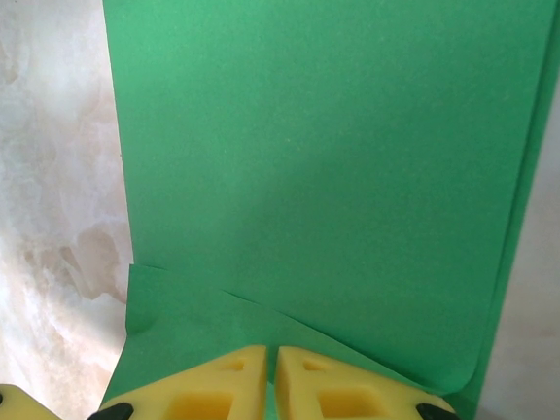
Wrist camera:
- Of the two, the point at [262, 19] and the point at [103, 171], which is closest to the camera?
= point at [262, 19]
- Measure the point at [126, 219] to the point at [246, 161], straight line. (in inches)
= 2.0
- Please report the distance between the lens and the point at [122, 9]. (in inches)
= 3.9
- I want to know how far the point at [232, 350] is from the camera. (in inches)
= 3.9
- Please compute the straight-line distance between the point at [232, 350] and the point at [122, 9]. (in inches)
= 3.7
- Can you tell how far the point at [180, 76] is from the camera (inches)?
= 3.6
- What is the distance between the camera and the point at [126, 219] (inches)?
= 4.6
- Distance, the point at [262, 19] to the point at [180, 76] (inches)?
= 1.0
